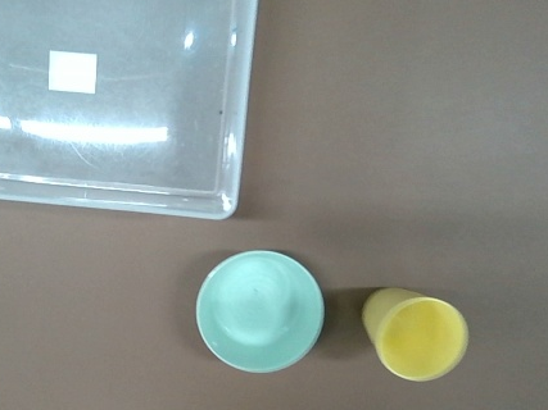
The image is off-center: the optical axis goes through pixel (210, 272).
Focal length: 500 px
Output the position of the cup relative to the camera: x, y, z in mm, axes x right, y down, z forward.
(201, 61, 487)
